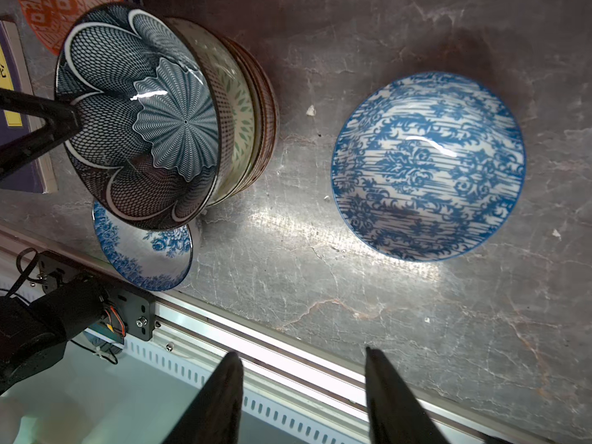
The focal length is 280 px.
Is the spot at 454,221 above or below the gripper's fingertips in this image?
Above.

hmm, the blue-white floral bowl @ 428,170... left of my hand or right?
Right.

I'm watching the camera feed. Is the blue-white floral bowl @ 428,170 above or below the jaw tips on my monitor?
Above.

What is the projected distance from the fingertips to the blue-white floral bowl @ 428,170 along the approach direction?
~155 millimetres.

